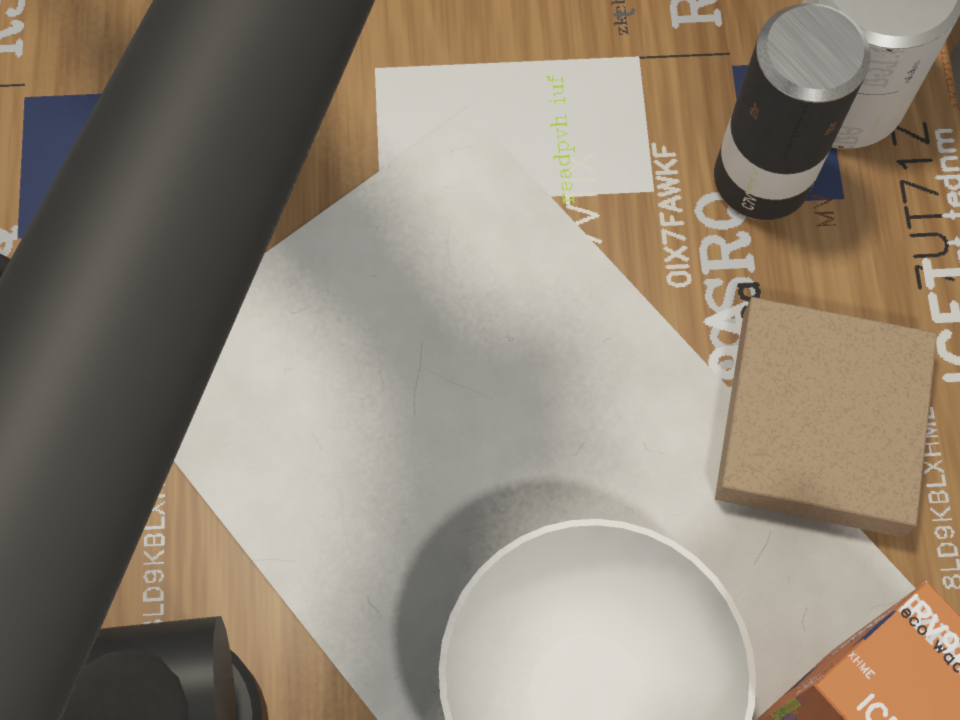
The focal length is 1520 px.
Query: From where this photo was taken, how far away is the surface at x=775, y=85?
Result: The surface at x=775, y=85 sits about 70.2 cm away.
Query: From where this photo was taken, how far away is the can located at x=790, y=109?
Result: The can located at x=790, y=109 sits about 71.0 cm away.
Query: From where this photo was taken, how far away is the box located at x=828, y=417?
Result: The box located at x=828, y=417 sits about 75.5 cm away.
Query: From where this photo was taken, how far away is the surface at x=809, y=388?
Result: The surface at x=809, y=388 sits about 76.0 cm away.
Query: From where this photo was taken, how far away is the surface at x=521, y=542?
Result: The surface at x=521, y=542 sits about 69.4 cm away.
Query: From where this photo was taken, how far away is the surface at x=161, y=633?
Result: The surface at x=161, y=633 sits about 62.2 cm away.
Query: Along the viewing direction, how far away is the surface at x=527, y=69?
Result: Maybe 85.2 cm.
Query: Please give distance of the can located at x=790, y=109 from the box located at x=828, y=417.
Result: ~15.5 cm
